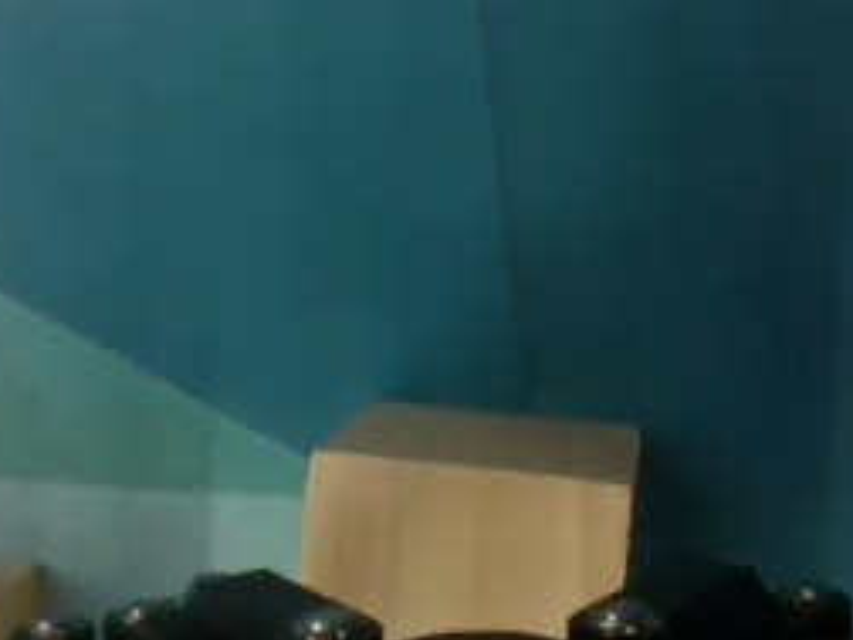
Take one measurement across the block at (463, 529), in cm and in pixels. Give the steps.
Actual size: about 5.7 cm
Opposite edges: (305, 513), (629, 547)
Apparent size = sqrt((629 - 305)^2 + (547 - 513)^2) = 326 px
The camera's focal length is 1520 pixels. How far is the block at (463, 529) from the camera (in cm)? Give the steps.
Distance from the camera = focal length * actual size / apparent size = 1520 * 5.7 / 326 = 26.6 cm
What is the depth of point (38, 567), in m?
0.333
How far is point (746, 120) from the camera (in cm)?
32.2
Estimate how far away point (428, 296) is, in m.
0.327
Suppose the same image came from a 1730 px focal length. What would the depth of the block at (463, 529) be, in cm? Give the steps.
Distance from the camera = focal length * actual size / apparent size = 1730 * 5.7 / 326 = 30.2 cm
